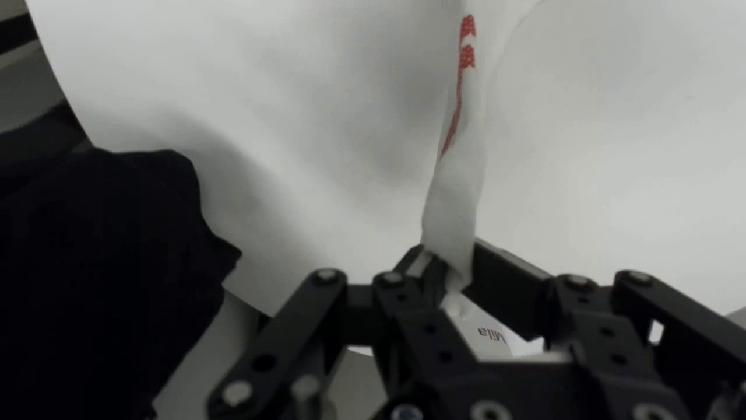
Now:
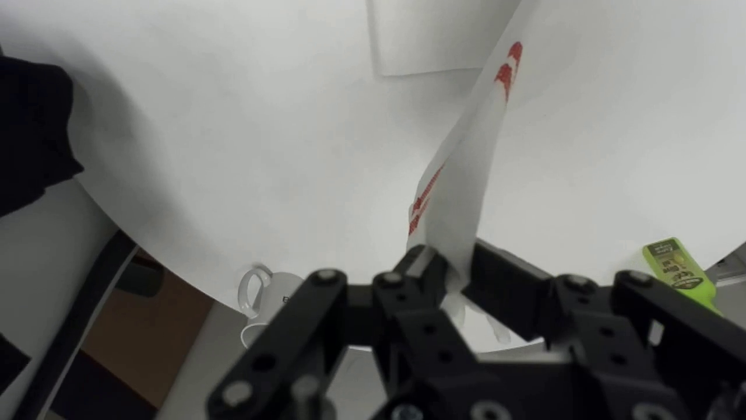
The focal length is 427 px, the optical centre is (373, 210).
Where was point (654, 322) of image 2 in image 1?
on the gripper
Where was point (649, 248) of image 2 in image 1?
out of view
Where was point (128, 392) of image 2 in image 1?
out of view
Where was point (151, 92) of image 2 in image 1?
[280, 142]
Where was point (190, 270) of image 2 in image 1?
hidden
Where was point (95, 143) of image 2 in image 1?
[226, 226]
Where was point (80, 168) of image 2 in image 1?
[242, 254]
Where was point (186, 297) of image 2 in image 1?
hidden
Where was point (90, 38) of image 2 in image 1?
[201, 103]
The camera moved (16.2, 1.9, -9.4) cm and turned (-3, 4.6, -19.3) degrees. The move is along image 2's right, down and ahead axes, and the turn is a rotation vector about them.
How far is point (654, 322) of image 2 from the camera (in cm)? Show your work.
Same point in image 1: it moves with the camera, so can't triangulate
Depth by eye ≈ 10.8 cm
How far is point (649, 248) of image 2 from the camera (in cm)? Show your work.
Same point in image 1: out of view, so can't triangulate
Depth by eye ≈ 53.2 cm
